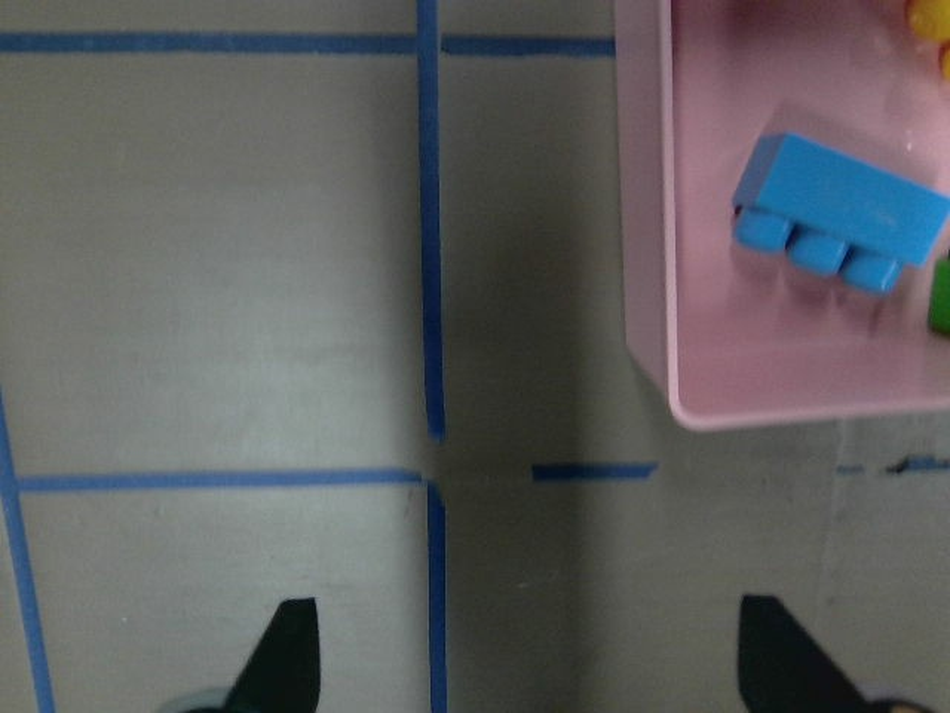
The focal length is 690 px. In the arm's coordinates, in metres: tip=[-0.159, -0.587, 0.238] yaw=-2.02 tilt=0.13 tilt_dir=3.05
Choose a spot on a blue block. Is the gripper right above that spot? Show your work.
Blue block: at (849, 219)
Spot straight below the gripper: (482, 366)
Error right in the image ~ 0.173 m
Error up in the image ~ 0.083 m
Image right, in the arm's axes = (cos(yaw), sin(yaw)) = (cos(-2.02), sin(-2.02)) = (-0.434, -0.901)
Image up, in the arm's axes = (-sin(yaw), cos(yaw)) = (0.901, -0.434)
Move = error right * image right + error up * image up = 0.173 * (-0.434, -0.901) + 0.083 * (0.901, -0.434) = (0.000, -0.192) m
New position = tip + move = (-0.159, -0.587) + (0.000, -0.192) = (-0.159, -0.779) m
Distance to move = sqrt(0.000**2 + (-0.192)**2) = 0.192 m
Lined up (within 0.02 m)? 0.192 >= 0.02, so no
